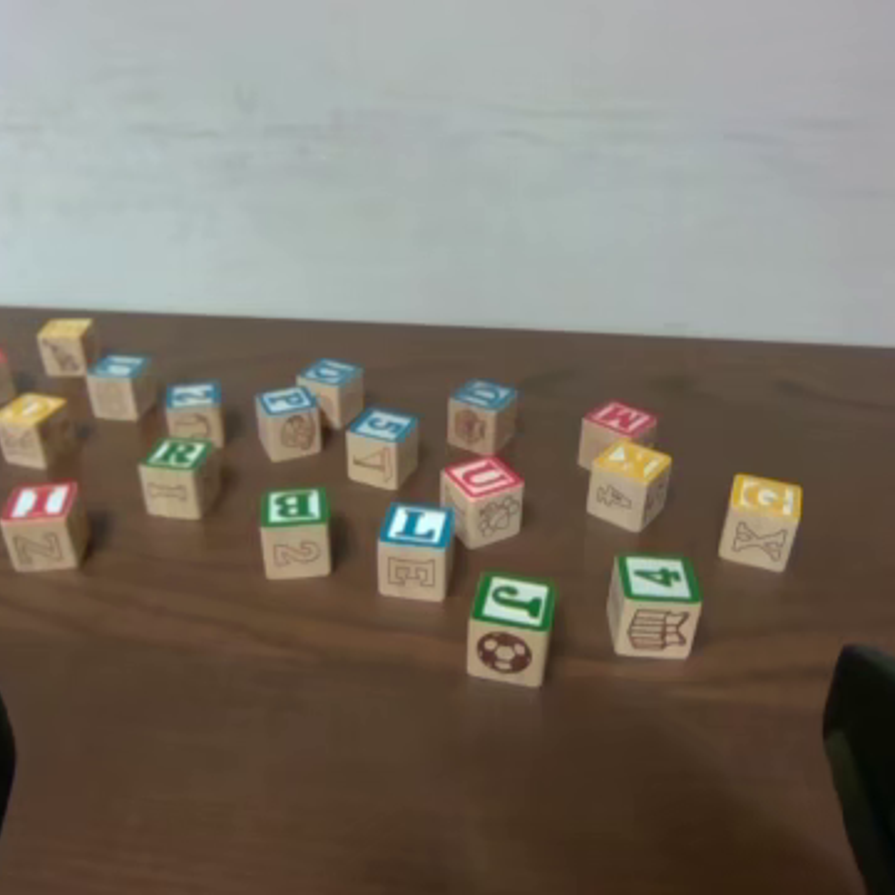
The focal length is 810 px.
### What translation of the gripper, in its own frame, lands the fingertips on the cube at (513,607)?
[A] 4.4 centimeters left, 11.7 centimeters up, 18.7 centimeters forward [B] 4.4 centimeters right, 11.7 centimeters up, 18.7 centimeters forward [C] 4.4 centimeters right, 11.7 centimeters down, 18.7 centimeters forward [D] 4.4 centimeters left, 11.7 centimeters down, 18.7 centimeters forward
[C]

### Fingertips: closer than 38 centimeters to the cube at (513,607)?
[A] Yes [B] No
[A]

